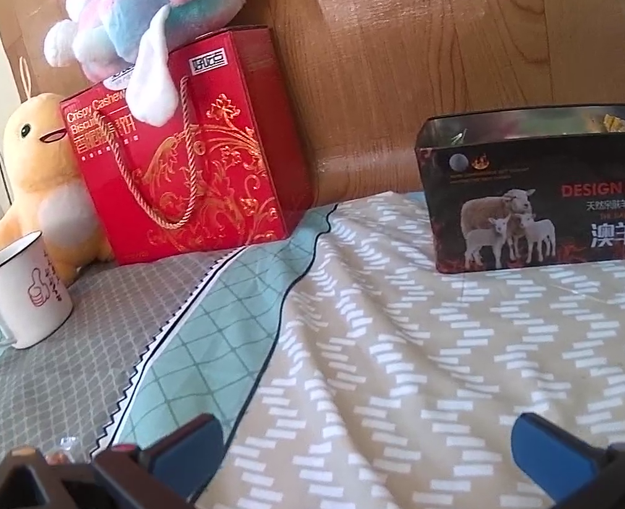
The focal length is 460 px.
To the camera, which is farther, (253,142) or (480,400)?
(253,142)

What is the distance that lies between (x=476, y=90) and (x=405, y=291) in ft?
0.847

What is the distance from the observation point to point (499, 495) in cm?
14.3

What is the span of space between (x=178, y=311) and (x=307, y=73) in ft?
0.905

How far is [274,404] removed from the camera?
0.740ft

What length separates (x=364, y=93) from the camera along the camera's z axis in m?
0.453

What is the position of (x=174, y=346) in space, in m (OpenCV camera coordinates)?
(-0.090, 0.057, 0.284)

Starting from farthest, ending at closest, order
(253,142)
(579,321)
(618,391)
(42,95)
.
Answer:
(42,95) > (253,142) > (579,321) > (618,391)

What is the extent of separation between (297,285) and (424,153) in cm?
12.6

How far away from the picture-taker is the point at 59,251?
46.2cm

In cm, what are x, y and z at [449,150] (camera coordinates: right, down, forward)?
(7.8, -6.2, 25.5)

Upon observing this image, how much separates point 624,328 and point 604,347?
19mm

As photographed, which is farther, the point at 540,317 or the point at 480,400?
the point at 540,317

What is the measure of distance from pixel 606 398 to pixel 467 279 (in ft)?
0.412

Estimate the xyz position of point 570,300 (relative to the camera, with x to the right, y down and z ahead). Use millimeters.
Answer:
(143, 23, 227)

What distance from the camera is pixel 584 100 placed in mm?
395

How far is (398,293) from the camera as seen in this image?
0.284 metres

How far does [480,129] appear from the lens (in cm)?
35.4

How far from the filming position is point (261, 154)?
0.393 meters

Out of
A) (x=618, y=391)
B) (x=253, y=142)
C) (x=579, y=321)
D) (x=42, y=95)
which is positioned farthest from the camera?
(x=42, y=95)

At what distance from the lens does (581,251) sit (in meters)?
0.254

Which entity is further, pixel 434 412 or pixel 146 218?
pixel 146 218

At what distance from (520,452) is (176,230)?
39.6 centimetres
